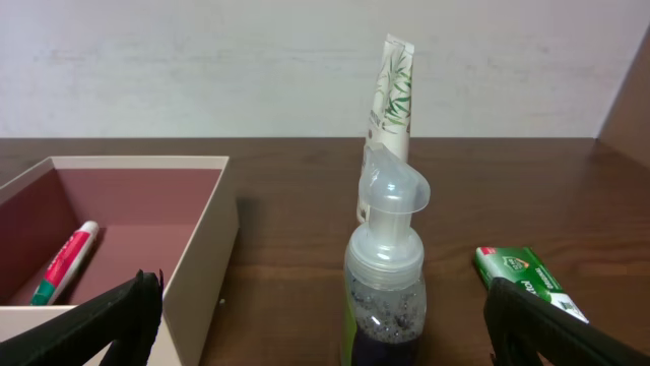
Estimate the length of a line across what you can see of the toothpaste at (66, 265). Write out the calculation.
Real size: about 2.4 cm
Edge pixels: (54, 257), (75, 272)
Size in the image = sqrt((75 - 54)^2 + (272 - 257)^2) = 26 px
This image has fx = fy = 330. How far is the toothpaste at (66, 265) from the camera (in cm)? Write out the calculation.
Distance = focal length * real size / size in the image = 330 * 2.4 / 26 = 30.5 cm
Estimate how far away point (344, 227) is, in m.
0.393
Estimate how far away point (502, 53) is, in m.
0.547
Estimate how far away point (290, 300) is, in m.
0.301
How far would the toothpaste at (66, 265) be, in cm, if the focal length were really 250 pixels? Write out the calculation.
Distance = focal length * real size / size in the image = 250 * 2.4 / 26 = 23.1 cm
